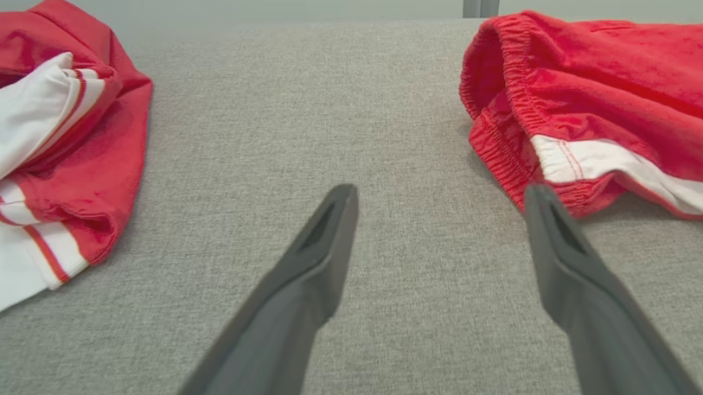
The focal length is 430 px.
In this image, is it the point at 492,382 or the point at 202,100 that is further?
the point at 202,100

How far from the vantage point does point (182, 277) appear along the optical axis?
205 mm

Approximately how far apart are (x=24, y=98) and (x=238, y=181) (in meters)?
0.113

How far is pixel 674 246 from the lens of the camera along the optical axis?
0.581ft

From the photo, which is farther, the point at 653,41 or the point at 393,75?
the point at 393,75

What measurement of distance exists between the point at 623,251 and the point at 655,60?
4.16 inches

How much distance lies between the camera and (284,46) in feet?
1.236

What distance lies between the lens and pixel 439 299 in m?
0.179

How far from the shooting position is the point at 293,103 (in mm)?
296

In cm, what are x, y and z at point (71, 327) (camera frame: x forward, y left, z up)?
(19.5, 11.4, -5.3)

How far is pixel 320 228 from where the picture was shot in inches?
3.66

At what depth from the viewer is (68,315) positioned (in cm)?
19.9

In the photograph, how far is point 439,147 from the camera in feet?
0.804

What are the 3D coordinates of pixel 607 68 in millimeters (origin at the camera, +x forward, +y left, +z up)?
(192, -129, 65)

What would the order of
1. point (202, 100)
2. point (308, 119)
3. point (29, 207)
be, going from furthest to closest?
1. point (202, 100)
2. point (308, 119)
3. point (29, 207)

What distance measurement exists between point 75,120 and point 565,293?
264 millimetres

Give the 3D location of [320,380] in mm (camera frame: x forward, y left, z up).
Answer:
(166, 11, -69)

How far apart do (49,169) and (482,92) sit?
0.240 metres

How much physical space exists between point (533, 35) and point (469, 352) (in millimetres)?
149

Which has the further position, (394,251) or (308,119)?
(308,119)

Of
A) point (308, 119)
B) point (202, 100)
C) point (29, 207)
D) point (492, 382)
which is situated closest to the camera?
point (492, 382)

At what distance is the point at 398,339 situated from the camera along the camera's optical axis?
171mm

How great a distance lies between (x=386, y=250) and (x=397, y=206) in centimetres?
2.8
